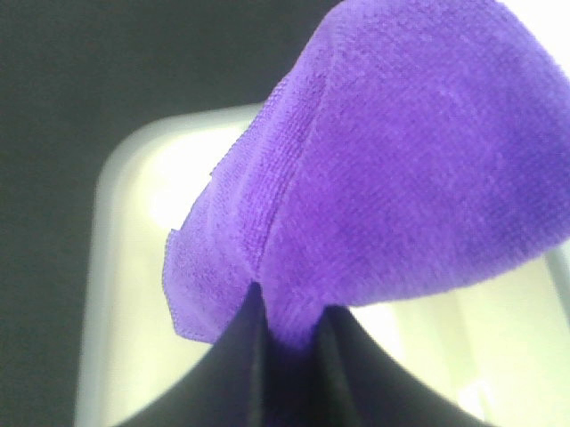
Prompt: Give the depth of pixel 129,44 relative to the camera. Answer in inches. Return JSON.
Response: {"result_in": 20.2}

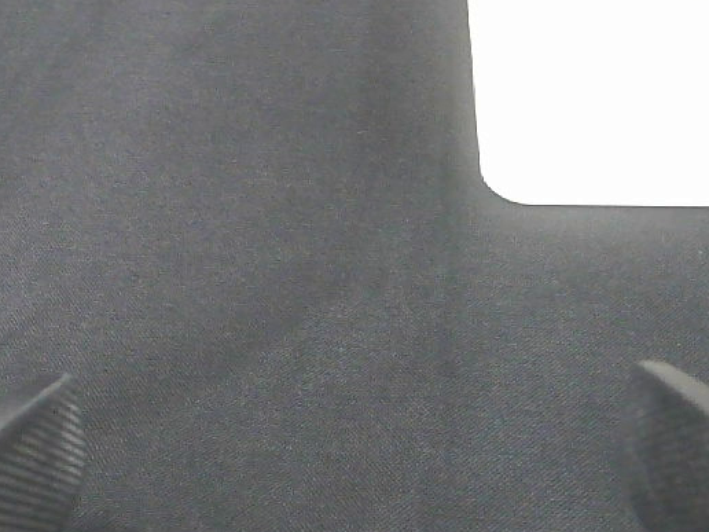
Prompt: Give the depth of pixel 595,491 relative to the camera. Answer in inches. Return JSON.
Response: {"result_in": 13.7}

